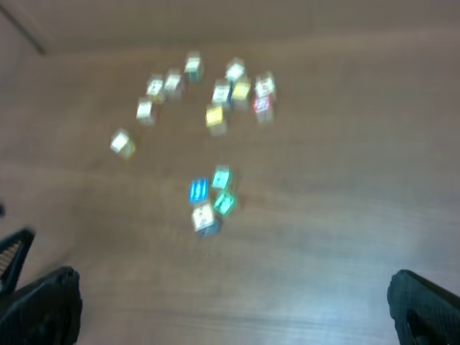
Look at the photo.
end effector lateral offset to the blue-faced cube at (198, 187) ... Left: 70 millimetres
the blue-faced cube at (198, 187) forward offset from fingertips along the approach axis ... 364 millimetres
jaw tips to the green cube at (221, 177) forward along the approach axis ... 368 millimetres
the green cube at (221, 177) lateral displacement from the gripper axis ... Left: 33 millimetres
